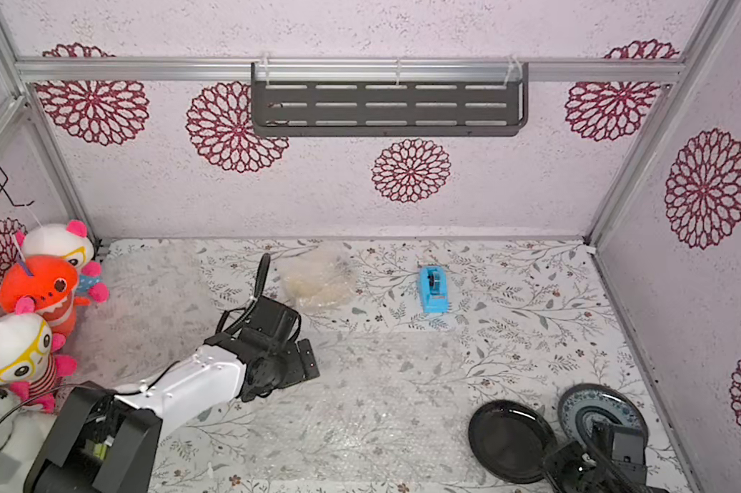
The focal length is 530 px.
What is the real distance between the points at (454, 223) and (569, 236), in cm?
27.8
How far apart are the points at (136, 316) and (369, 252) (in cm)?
53.0
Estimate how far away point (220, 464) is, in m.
0.91
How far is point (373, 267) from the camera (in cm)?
119.2
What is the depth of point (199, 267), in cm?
119.1
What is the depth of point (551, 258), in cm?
121.2
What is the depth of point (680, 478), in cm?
89.4
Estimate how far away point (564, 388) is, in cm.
100.0
